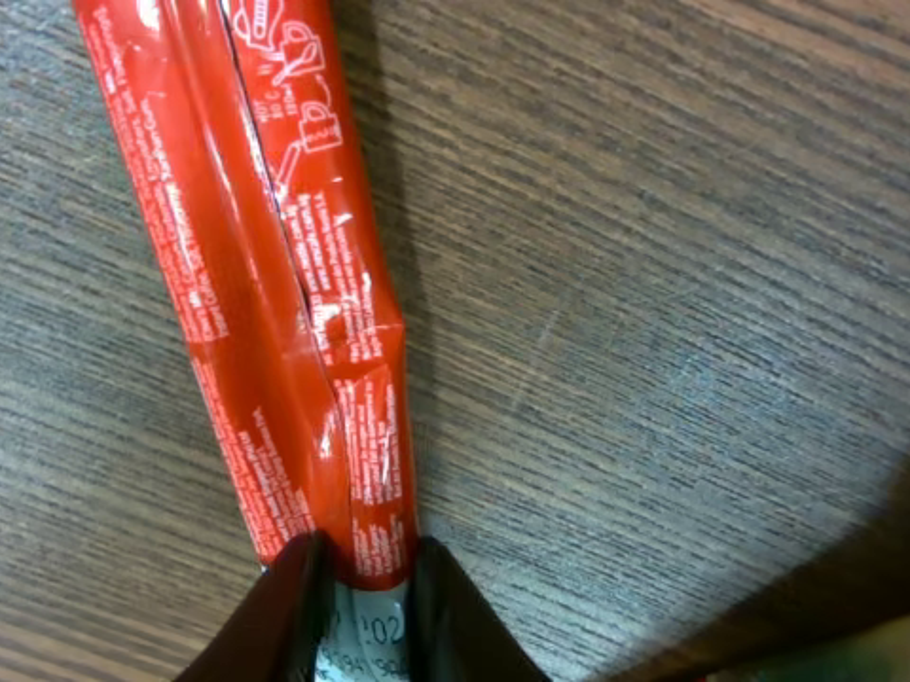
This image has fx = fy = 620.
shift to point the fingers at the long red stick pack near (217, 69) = Left: 0.018 metres, up: 0.070 metres
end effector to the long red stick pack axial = 0.010 metres
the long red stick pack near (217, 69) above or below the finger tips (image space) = Above
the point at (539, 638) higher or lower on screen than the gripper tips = Lower
